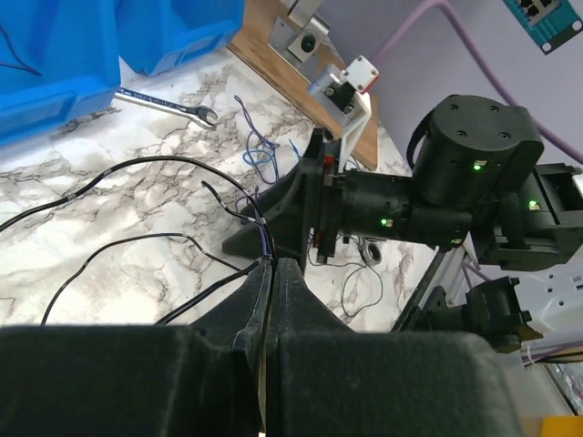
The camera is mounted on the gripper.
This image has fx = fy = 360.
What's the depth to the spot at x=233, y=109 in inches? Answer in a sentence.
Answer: The spot at x=233, y=109 sits about 17.8in away.
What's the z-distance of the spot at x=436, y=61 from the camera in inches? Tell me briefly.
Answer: About 27.0in.
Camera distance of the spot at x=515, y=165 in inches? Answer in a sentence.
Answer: The camera is 9.3in from the spot at x=515, y=165.
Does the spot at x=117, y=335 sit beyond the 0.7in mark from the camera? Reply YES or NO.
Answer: YES
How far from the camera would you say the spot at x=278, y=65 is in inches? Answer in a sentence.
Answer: I'd say 21.5in.
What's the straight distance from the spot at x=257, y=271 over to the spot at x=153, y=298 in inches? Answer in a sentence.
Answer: That's roughly 7.8in.
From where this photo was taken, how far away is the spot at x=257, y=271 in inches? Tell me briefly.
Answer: Around 4.9in.
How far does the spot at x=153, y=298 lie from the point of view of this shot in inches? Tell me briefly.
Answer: Roughly 11.4in.
